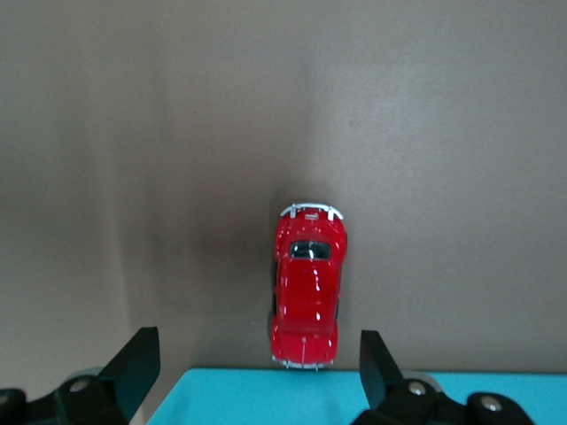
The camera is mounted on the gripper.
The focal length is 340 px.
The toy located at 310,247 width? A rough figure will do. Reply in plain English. Best guess: 4 centimetres.
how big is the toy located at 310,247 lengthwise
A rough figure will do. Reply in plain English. My estimate is 11 centimetres.
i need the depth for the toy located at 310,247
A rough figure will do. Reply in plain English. I'd estimate 21 centimetres.
